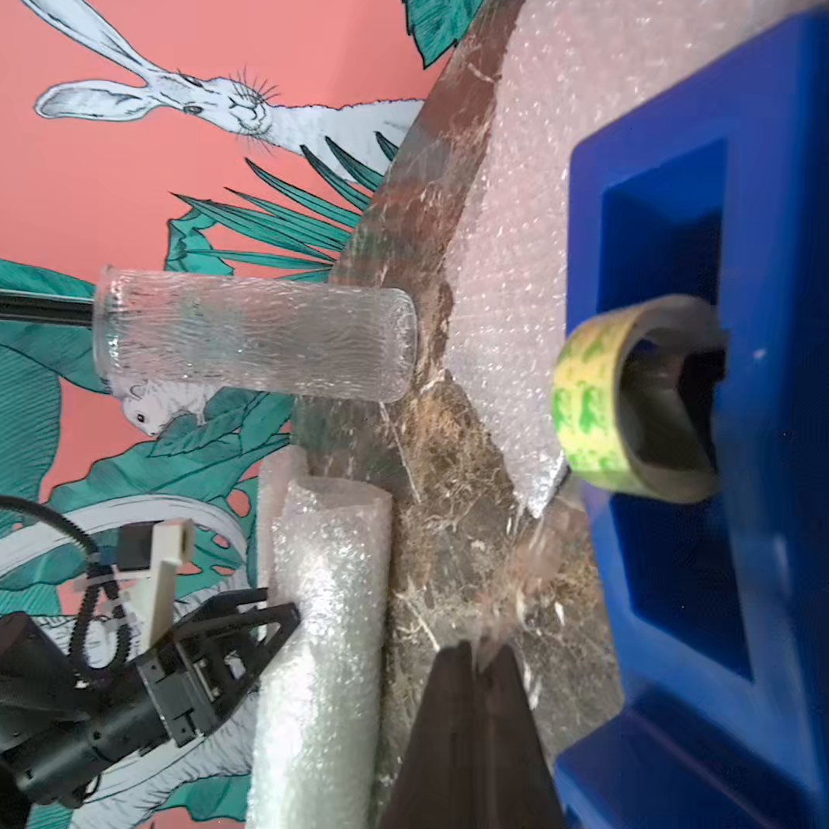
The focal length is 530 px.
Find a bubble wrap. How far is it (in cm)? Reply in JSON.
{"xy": [329, 534], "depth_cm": 38.2}
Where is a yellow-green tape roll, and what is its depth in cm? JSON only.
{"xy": [615, 411], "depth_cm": 9.2}
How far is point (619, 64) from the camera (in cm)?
18.7
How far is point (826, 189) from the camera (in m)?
0.078
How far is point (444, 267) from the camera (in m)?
0.356
